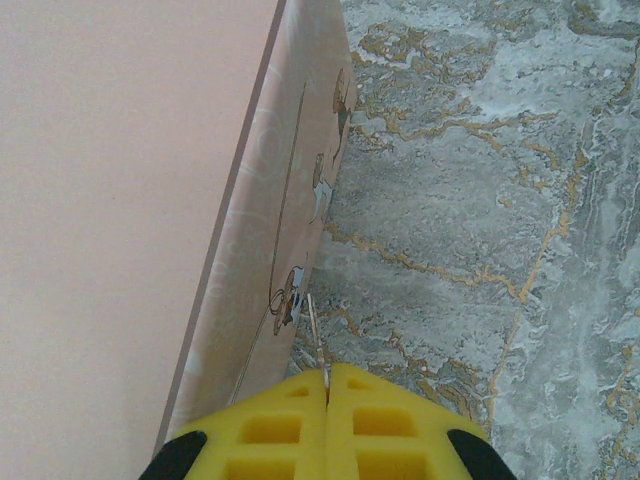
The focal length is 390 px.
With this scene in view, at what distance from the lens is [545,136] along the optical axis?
0.454ft

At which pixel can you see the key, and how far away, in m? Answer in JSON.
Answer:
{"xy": [317, 335], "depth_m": 0.146}

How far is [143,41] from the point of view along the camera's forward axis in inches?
2.87

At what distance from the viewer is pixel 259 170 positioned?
0.232 ft

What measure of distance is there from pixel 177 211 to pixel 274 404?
0.130ft

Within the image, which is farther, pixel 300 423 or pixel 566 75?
pixel 566 75

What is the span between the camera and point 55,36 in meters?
0.077

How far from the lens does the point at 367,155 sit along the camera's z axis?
0.149 metres

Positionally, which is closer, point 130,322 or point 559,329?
point 130,322

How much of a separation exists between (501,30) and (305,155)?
0.101 meters

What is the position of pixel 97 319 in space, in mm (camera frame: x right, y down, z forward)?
(-41, 14, 71)

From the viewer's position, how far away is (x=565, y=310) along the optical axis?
133mm

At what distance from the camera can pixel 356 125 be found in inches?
5.94

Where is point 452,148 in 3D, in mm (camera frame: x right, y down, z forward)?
(48, -34, 144)

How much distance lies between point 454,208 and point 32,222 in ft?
0.409

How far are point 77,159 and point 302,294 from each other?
0.086 meters

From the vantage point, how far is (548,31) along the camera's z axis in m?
0.141

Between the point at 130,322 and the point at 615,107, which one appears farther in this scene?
the point at 615,107
